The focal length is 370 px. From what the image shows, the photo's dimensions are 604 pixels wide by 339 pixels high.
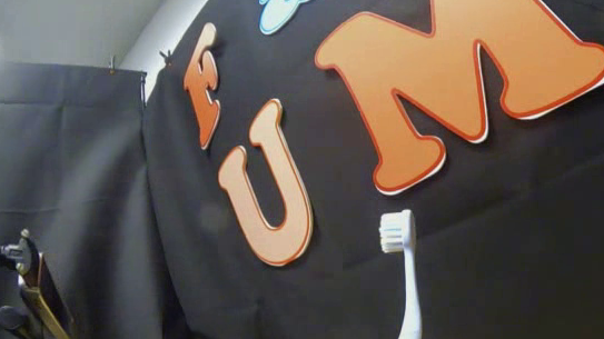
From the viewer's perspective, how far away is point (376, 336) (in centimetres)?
51.1

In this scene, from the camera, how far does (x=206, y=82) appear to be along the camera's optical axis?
2.930 feet

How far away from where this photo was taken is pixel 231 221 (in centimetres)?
79.7

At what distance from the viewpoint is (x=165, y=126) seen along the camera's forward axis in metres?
1.03

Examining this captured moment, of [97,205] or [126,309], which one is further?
[97,205]

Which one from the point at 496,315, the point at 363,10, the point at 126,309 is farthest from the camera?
the point at 126,309

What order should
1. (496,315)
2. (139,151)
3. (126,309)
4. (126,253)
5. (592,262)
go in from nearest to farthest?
1. (592,262)
2. (496,315)
3. (126,309)
4. (126,253)
5. (139,151)

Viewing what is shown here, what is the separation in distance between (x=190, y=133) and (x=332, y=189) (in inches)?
21.27

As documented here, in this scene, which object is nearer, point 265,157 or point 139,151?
point 265,157

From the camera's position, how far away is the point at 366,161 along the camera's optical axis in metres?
0.52

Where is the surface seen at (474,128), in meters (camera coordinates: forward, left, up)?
(0.391, -0.204, 0.060)

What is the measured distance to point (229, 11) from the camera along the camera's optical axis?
0.83 meters

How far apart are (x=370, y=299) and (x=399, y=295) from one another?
59 mm

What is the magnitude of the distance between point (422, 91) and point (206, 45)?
0.69 m

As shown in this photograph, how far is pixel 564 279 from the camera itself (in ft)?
1.01

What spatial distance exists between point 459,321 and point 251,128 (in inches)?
21.93

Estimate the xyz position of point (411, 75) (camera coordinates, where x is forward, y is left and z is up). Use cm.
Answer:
(45.2, -14.0, 14.8)

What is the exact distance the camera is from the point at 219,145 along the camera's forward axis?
83.4cm

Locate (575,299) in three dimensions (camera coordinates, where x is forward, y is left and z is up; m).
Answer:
(0.294, -0.306, -0.169)

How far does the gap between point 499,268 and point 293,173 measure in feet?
1.28

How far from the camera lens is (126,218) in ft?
3.16

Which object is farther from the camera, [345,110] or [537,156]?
[345,110]

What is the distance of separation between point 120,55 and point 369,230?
6.038ft
